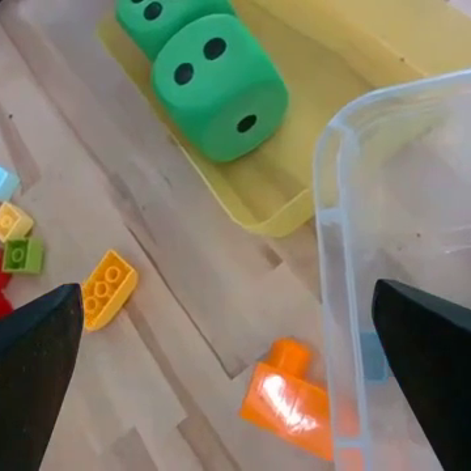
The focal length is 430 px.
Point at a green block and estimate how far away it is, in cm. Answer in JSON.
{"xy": [219, 84], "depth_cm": 28.8}
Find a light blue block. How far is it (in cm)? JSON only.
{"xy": [0, 181], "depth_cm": 44.4}
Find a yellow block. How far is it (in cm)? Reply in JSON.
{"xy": [111, 281], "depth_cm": 35.7}
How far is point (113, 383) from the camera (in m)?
0.35
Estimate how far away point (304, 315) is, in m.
0.31
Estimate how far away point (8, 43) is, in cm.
53.5
